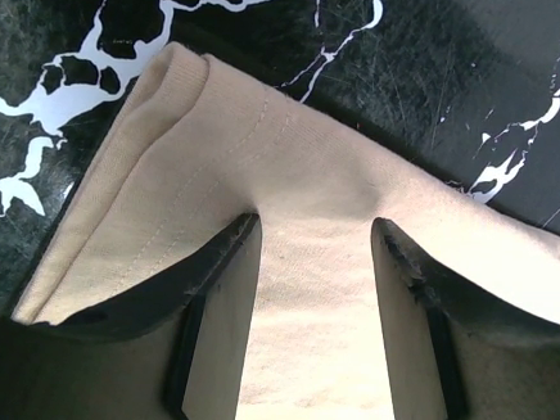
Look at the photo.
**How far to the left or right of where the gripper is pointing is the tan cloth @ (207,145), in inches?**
left: 1.0

